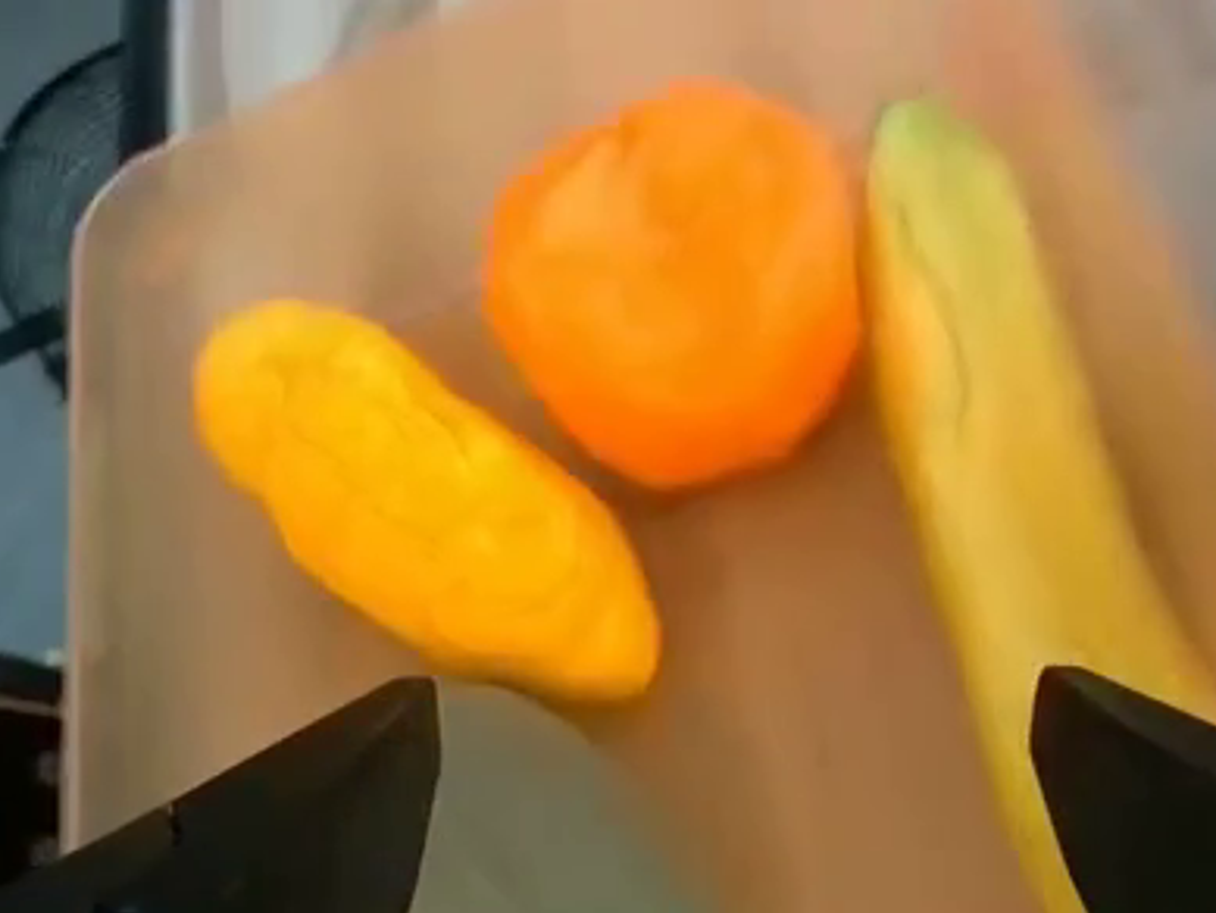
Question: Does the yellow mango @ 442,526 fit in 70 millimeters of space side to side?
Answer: Yes

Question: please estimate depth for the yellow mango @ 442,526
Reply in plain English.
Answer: Relative to the camera, the yellow mango @ 442,526 sits at a depth of 18 centimeters.

